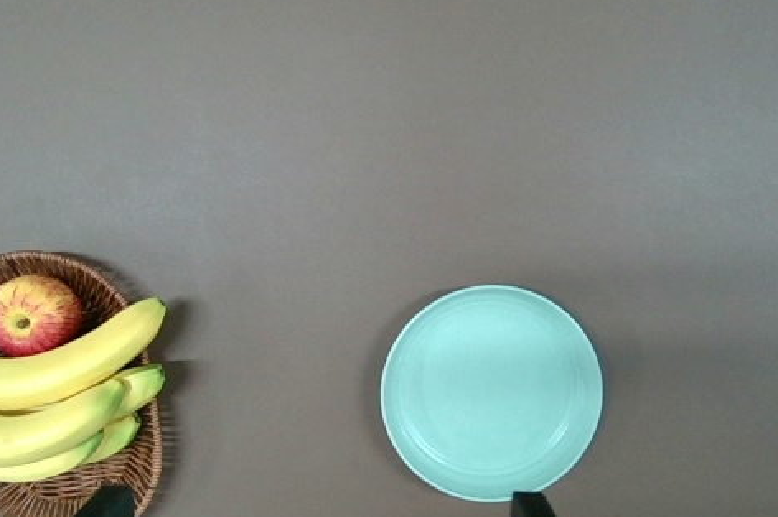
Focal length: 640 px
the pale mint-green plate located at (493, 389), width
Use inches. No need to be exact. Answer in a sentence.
For the pale mint-green plate located at (493, 389), the width is 8 inches.
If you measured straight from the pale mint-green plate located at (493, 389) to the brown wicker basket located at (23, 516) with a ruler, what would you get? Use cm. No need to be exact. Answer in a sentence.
The distance separating the pale mint-green plate located at (493, 389) and the brown wicker basket located at (23, 516) is roughly 46 centimeters.
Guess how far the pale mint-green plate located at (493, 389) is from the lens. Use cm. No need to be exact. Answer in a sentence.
The camera is separated from the pale mint-green plate located at (493, 389) by 59 centimeters.
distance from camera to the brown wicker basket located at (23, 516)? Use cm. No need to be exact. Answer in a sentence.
The brown wicker basket located at (23, 516) sits 60 centimeters from the camera.
